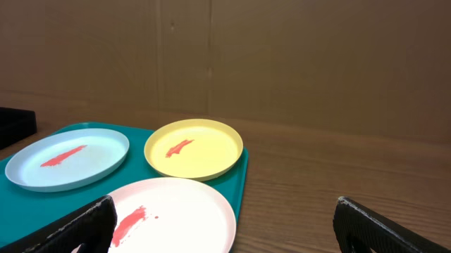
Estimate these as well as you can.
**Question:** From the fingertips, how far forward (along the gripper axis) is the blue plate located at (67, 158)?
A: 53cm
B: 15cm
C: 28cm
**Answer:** C

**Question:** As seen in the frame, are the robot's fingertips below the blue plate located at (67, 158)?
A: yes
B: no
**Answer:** A

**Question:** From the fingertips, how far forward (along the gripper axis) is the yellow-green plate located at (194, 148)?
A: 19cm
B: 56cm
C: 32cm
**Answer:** C

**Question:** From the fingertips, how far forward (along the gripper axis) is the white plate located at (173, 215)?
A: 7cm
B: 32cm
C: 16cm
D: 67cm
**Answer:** C

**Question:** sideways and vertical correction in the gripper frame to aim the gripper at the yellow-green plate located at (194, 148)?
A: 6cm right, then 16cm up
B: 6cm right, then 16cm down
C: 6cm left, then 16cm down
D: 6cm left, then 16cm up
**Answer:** C

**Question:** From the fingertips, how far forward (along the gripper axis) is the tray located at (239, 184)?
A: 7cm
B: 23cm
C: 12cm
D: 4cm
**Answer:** B

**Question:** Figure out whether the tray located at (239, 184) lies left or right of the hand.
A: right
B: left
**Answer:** A

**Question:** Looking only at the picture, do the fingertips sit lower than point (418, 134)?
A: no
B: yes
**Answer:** B

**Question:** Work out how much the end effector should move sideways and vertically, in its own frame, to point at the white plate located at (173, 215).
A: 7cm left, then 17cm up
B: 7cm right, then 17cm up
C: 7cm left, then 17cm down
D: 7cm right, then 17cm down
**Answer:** C

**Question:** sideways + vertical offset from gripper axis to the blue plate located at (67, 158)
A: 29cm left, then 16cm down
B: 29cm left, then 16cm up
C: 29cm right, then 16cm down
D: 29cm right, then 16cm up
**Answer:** A

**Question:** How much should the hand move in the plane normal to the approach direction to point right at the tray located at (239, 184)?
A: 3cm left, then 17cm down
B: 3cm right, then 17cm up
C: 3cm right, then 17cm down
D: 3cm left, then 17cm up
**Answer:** C

